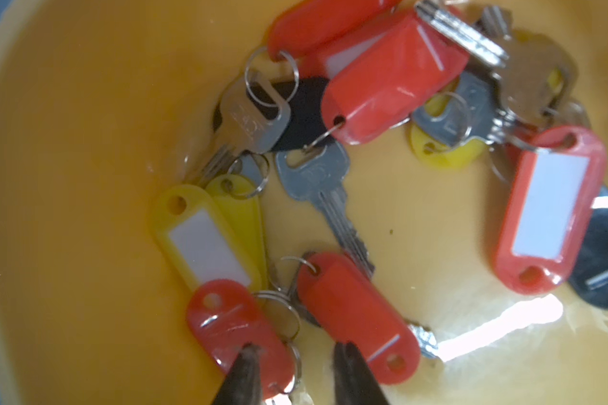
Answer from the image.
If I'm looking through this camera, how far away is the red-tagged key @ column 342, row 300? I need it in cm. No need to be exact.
11 centimeters.
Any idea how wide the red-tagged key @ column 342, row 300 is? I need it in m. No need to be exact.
0.02 meters.
